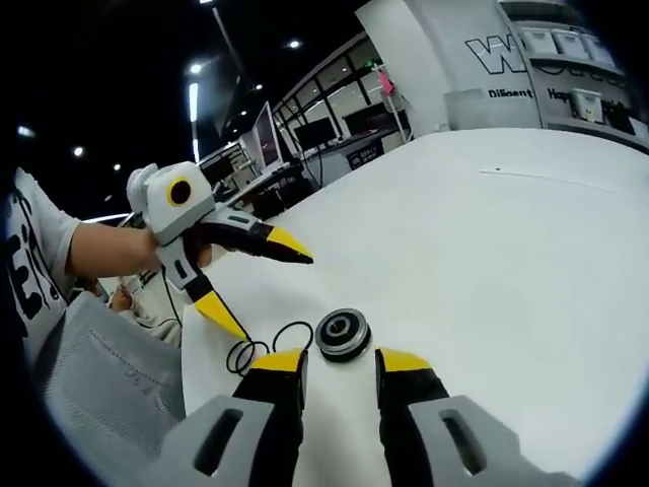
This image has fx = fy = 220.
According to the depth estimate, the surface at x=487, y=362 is 3.8 in from the camera.
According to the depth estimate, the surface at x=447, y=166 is 15.9 in from the camera.
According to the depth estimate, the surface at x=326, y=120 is 99.6 in from the camera.
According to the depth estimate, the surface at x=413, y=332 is 5.7 in from the camera.
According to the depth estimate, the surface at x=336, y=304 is 8.0 in from the camera.
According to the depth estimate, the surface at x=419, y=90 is 70.4 in from the camera.
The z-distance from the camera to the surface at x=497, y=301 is 5.0 in.
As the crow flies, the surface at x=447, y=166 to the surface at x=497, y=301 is 14.9 in.
